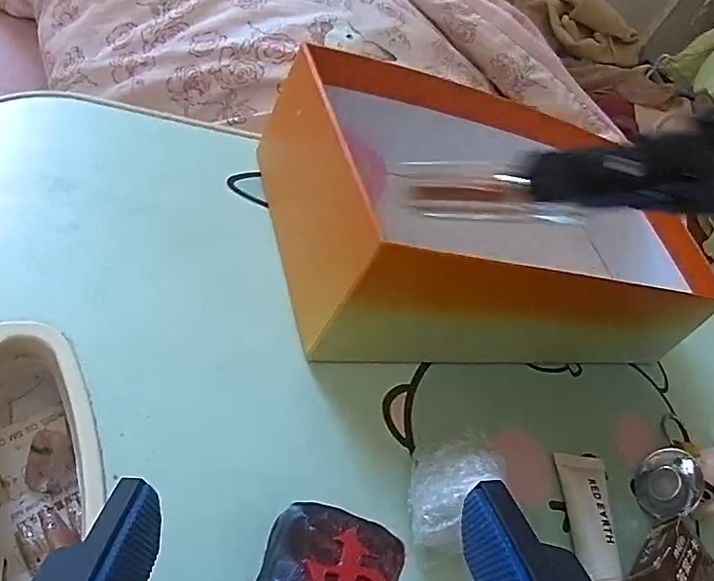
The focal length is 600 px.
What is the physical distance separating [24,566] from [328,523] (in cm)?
9.1

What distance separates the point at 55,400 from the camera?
175mm

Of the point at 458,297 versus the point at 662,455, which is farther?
the point at 662,455

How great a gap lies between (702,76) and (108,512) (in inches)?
41.25

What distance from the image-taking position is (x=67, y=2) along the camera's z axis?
18.66 inches

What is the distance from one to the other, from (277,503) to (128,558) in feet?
0.34

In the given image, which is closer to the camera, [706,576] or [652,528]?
[706,576]

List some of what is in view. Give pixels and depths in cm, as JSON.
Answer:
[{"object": "small brown carton", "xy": [683, 571], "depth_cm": 22.1}, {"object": "box", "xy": [406, 274], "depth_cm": 20.2}, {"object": "pale green table", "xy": [114, 274], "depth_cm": 21.5}, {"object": "cream tube", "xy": [590, 513], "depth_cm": 23.0}]

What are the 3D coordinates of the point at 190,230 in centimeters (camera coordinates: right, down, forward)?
(-7.0, -2.6, 24.7)

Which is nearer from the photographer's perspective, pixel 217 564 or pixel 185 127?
pixel 217 564

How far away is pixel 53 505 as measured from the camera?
0.507 ft

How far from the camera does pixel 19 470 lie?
15.6 cm

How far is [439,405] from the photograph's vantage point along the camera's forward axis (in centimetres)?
24.6

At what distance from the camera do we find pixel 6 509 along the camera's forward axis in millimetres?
146

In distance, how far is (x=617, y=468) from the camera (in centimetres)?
27.3

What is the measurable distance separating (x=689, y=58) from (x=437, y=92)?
89.9 cm

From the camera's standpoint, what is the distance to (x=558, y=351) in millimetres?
287

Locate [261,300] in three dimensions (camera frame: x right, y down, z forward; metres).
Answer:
(-0.039, 0.004, 0.240)
